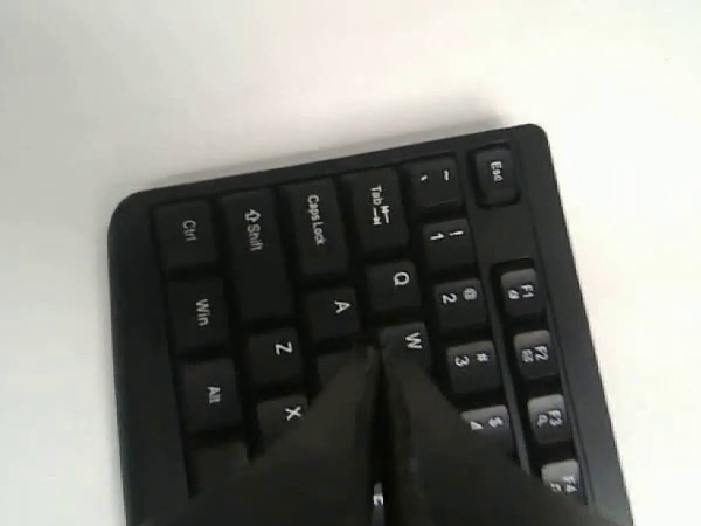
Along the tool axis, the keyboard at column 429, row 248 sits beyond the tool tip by 6 cm.
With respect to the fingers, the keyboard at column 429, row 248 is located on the right.
